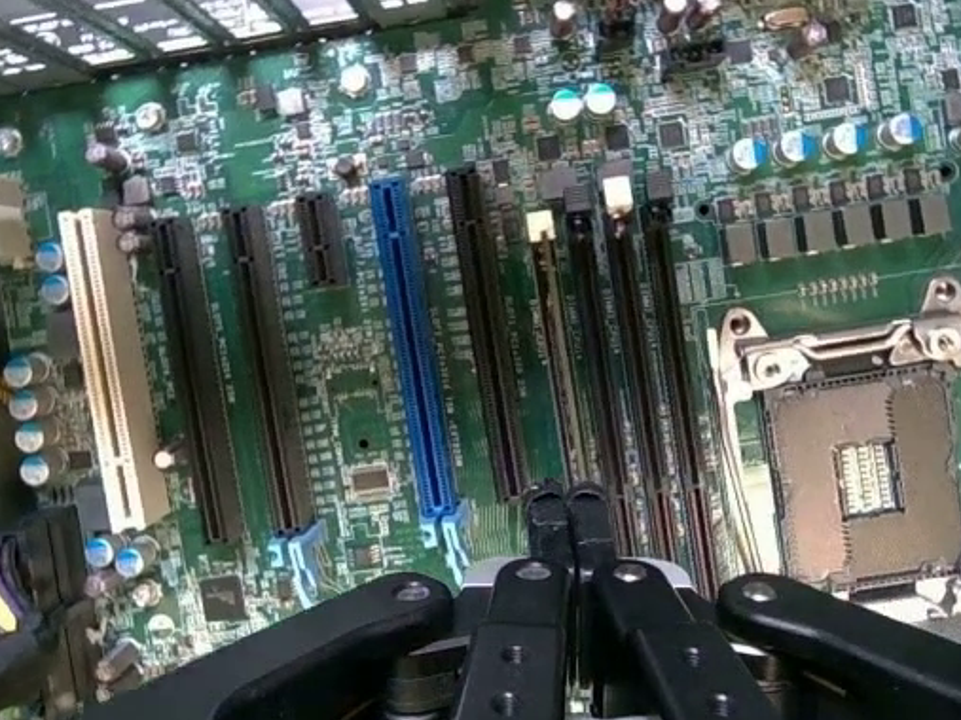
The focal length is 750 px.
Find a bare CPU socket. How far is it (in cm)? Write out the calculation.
Position in the image: (859, 476)
Edge pixels: (854, 377), (879, 582)
Span in pixels = √((879 − 854)² + (582 − 377)²) = 207 px
Physical span ≈ 5.7 cm
Distance = focal length × physical span / span in pixels = 750 × 5.7 / 207 = 20.7 cm
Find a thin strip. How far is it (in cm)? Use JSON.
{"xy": [550, 362], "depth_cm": 20.3}
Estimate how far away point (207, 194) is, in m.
0.208
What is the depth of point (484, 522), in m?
0.207
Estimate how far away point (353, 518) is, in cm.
20.8
